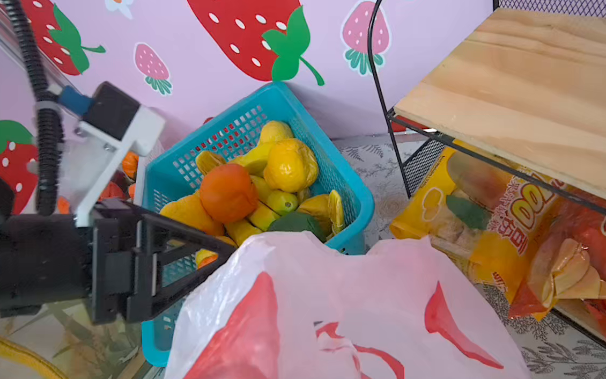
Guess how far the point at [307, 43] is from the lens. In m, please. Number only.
0.530
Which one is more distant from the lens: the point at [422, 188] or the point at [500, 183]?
point at [422, 188]
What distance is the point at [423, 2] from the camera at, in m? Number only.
0.428
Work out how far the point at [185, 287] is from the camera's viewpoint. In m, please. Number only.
0.246
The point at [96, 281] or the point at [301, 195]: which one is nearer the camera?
point at [96, 281]
